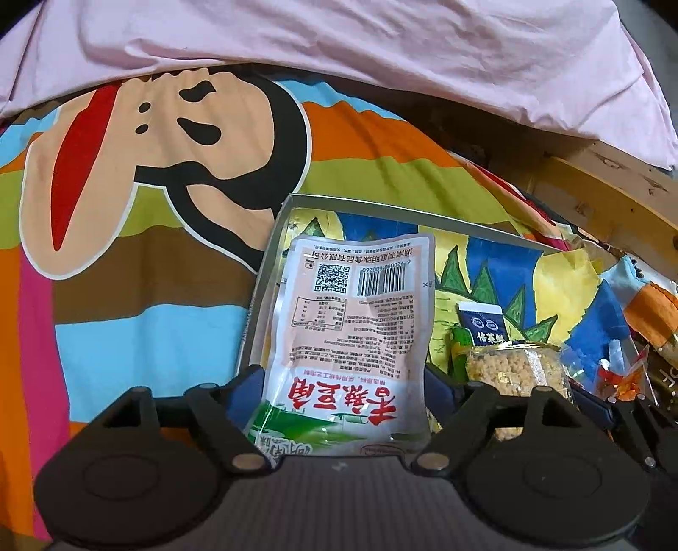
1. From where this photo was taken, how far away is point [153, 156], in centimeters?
21.6
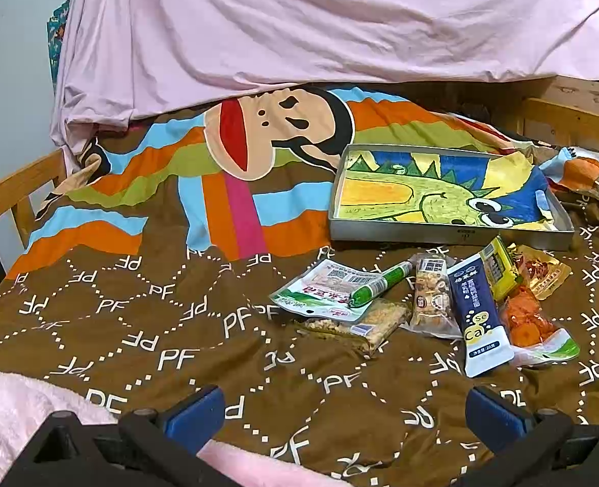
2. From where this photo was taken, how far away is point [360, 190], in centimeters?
61.8
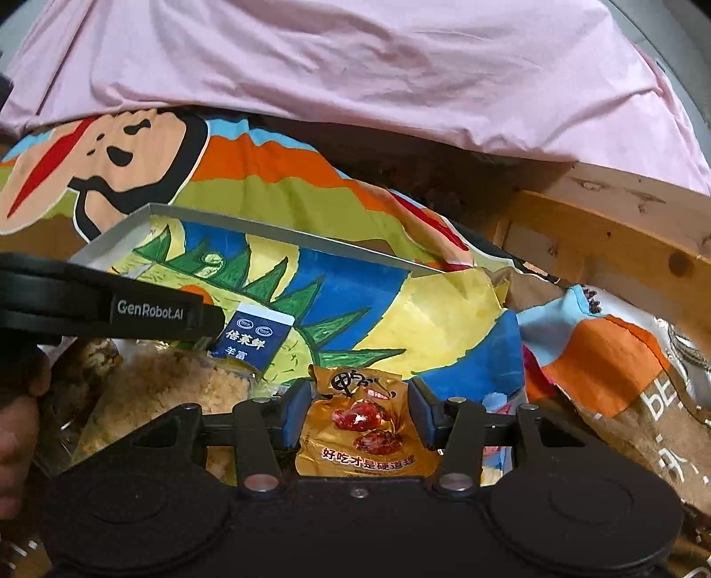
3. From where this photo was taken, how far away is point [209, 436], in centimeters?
8.1
